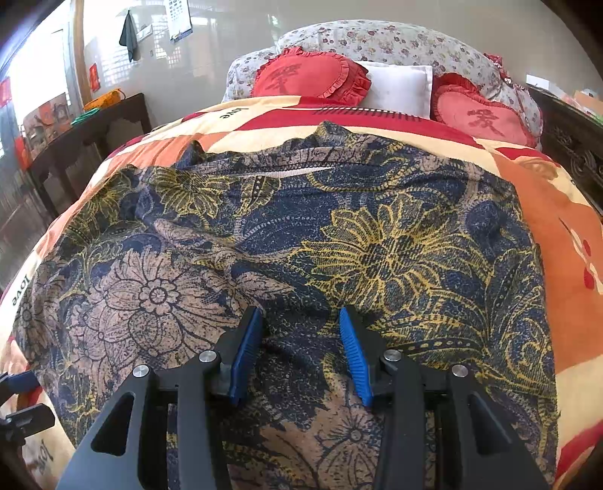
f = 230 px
In this image, the depth of the spot at (x=424, y=164) is roughly 138 millimetres.
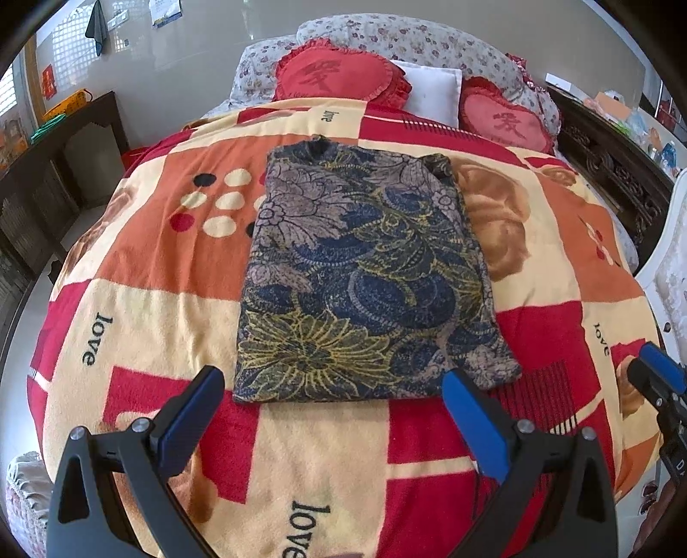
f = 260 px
In this image, the depth of the spot at (x=179, y=316) is roughly 206 millimetres.
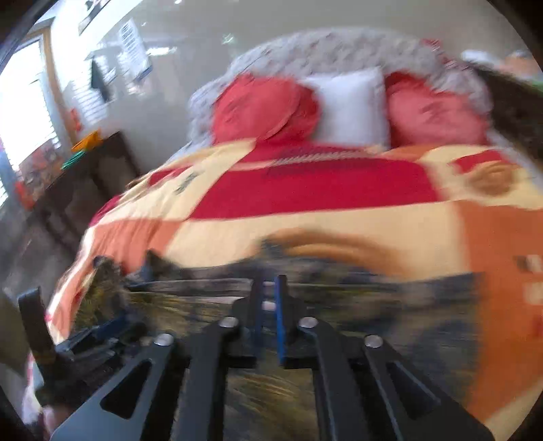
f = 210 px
In this image, the depth of the spot at (x=301, y=171) is roughly 275 millimetres.
